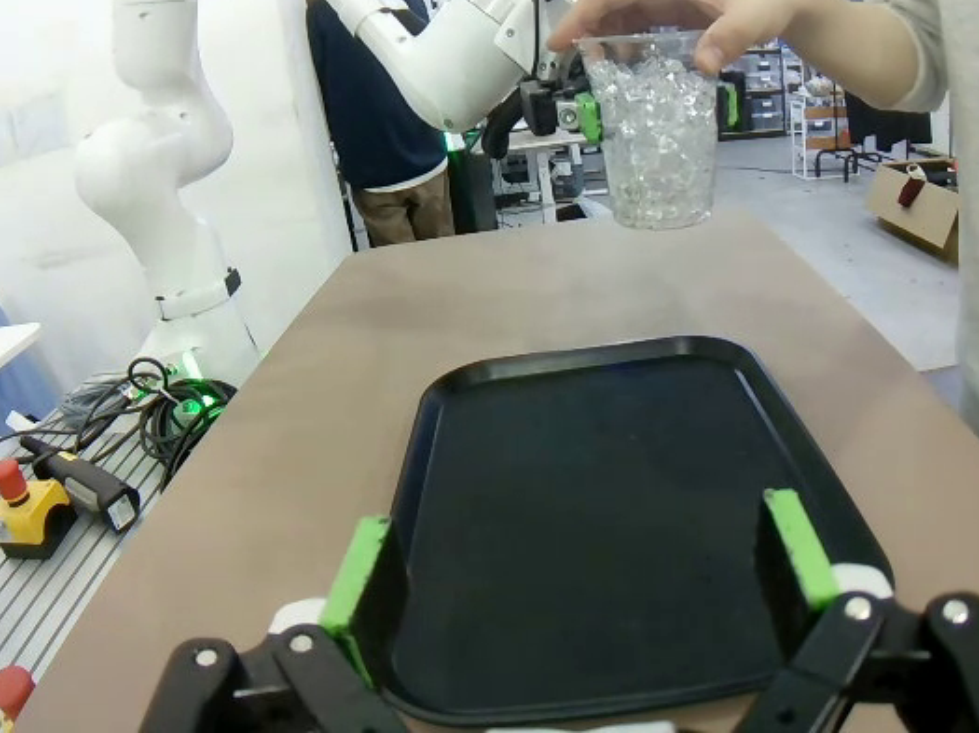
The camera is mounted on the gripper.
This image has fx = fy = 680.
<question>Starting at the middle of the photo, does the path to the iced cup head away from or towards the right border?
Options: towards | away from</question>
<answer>towards</answer>
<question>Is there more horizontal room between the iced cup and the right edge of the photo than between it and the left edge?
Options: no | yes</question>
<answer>no</answer>
